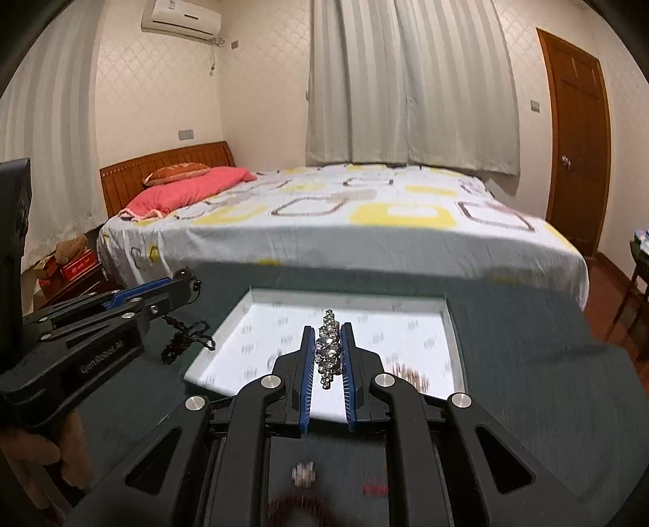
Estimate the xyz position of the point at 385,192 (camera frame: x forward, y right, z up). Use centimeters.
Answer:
(85.1, 20.7, 28.7)

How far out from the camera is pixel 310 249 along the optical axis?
1.913 feet

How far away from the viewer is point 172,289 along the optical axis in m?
0.143

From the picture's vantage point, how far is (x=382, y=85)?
139.5cm

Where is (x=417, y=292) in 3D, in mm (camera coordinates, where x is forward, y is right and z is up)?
(441, 166, -38)

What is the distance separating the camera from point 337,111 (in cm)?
159.6

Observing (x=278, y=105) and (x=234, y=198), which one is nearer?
(x=234, y=198)

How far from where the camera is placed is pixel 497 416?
192 mm

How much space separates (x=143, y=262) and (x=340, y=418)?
1026mm

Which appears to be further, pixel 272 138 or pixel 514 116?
pixel 272 138

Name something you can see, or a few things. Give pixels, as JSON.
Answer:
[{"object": "dark red beaded ring", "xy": [300, 511]}]

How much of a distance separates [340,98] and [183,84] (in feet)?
4.419

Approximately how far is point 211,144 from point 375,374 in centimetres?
236.1

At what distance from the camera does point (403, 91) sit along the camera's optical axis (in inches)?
53.52

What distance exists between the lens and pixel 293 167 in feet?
6.532

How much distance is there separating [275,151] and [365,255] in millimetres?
1817

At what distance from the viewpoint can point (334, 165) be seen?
1820 mm

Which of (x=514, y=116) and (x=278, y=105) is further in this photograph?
(x=278, y=105)
